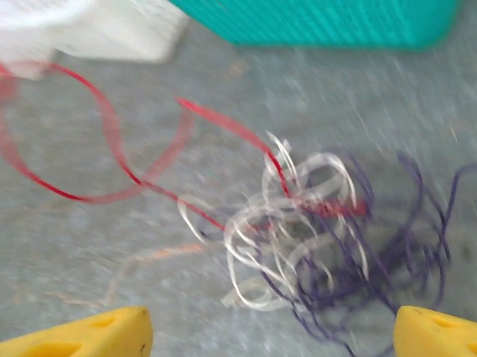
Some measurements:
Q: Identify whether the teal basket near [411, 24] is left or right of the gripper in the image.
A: Hmm, right.
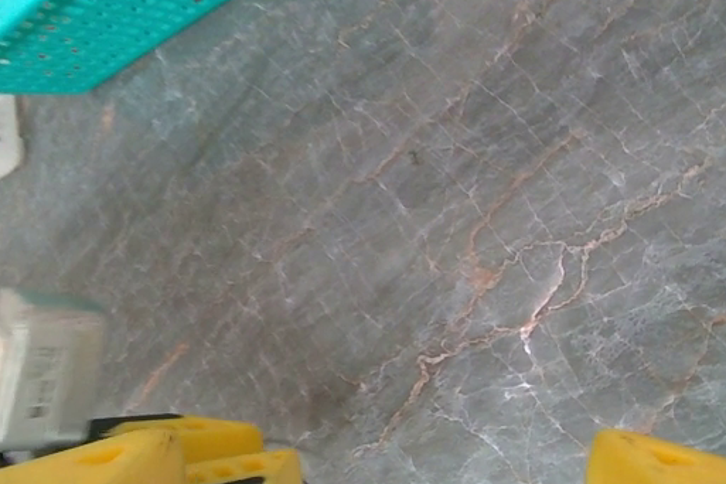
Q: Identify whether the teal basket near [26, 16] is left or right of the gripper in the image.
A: Hmm, left.
